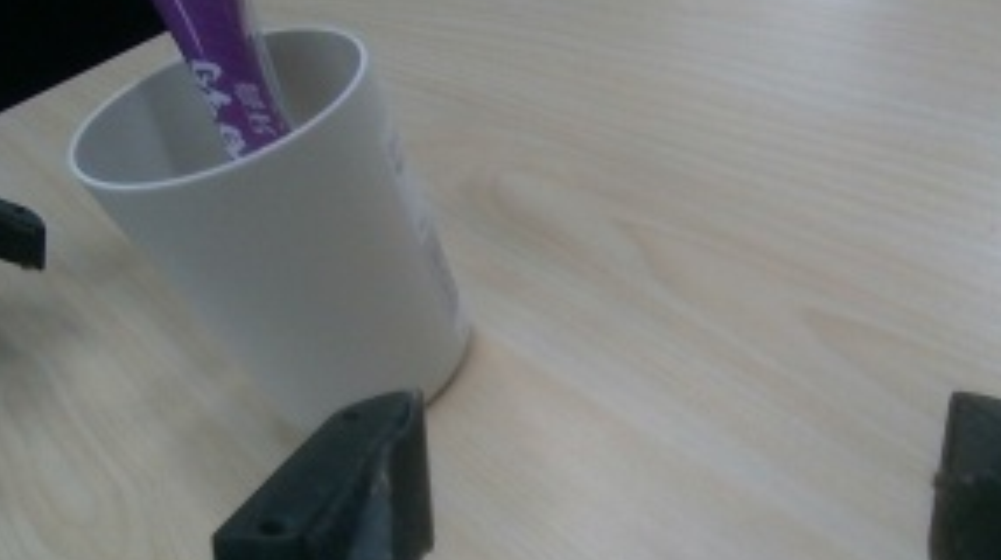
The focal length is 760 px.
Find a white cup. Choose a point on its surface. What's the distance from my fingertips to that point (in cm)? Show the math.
Where the fingertips would meet: at (671, 429), depth: about 11.2 cm
White cup: at (285, 236), depth: about 18.0 cm
Forward = object depth - fingertip depth = 18.0 - 11.2 = 6.8 cm
Right of the fingertips: about -8.6 cm
Down from the fingertips: about -4.2 cm
Straight-line distance = sqrt(forward^2 + right^2 + down^2) = sqrt(6.8^2 + (-8.6)^2 + (-4.2)^2) = 11.7 cm
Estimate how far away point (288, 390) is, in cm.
22.6
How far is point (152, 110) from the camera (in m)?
0.208
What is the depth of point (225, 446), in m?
0.248
